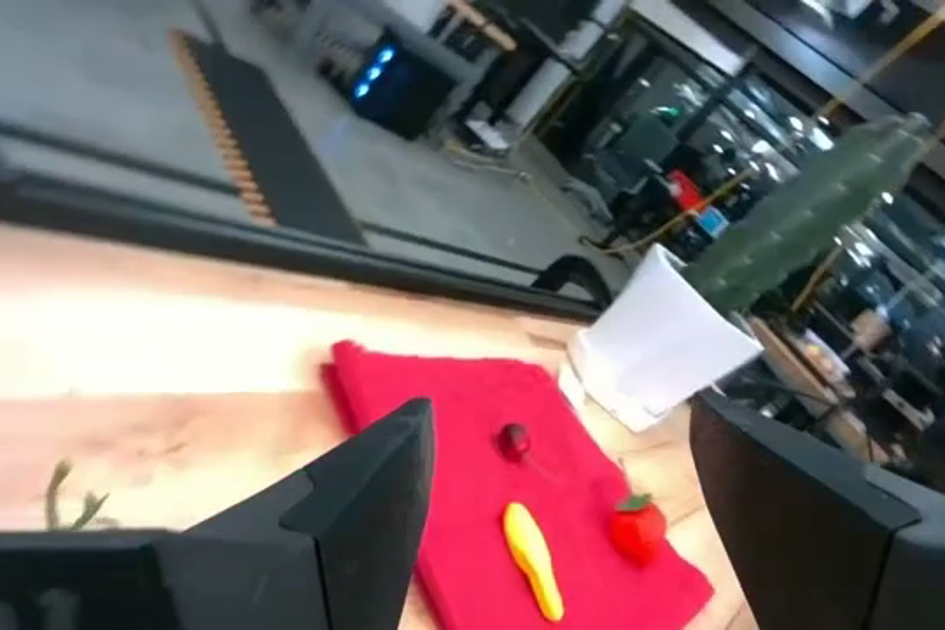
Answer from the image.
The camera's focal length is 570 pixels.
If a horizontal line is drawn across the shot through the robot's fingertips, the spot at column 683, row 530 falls below it.
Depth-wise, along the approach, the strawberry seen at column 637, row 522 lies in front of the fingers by 21.8 centimeters.
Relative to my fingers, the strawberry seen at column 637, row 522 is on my right.
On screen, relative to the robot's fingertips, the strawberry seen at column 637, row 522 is lower.
